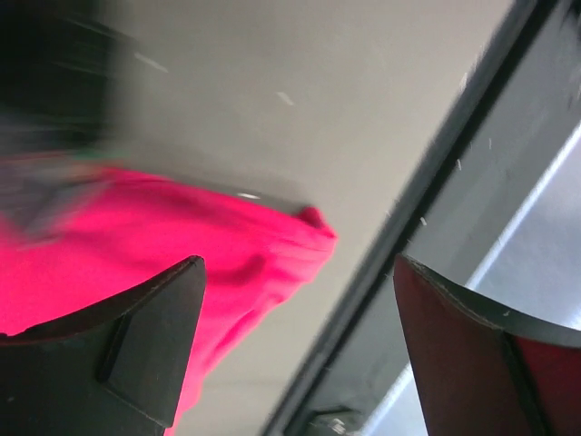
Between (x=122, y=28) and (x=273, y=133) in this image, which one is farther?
(x=273, y=133)

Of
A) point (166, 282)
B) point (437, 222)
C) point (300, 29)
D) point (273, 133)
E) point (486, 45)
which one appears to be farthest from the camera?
point (437, 222)

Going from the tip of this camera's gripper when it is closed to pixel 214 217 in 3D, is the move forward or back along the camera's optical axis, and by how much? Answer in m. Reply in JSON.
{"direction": "forward", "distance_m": 0.059}

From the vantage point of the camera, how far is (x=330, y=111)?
0.214m

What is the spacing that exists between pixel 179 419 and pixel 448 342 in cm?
27.4

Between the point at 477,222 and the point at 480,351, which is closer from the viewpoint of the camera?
the point at 480,351

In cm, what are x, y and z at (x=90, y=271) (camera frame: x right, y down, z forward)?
(-11.1, 2.8, 19.1)

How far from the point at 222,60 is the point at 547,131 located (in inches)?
11.32

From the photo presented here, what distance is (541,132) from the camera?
0.301 meters

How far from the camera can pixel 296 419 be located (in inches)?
14.53

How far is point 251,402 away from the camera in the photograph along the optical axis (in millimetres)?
322

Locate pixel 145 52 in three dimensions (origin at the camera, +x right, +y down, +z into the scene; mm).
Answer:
(-68, -75, 159)

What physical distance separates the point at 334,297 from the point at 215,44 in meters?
0.211

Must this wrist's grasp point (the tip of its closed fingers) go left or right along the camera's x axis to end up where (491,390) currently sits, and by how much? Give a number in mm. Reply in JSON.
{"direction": "right", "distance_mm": 39}

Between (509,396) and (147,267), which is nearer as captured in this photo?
(509,396)

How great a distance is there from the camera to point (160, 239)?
0.653 feet

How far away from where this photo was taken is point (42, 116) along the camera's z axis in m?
0.083

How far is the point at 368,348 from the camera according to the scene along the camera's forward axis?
35.2cm

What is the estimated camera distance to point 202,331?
0.232 metres

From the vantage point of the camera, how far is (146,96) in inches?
6.60

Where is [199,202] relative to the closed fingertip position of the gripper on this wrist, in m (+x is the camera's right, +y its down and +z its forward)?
(-0.056, -0.029, 0.053)

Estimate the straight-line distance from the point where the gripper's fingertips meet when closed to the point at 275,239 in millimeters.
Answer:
83

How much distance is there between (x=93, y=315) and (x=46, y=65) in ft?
0.205

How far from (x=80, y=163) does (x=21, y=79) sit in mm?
22

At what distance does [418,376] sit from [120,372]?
0.091 m

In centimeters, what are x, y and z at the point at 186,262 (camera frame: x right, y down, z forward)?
(-4.1, 1.6, 13.4)

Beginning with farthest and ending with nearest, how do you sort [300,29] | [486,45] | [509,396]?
[486,45] → [300,29] → [509,396]
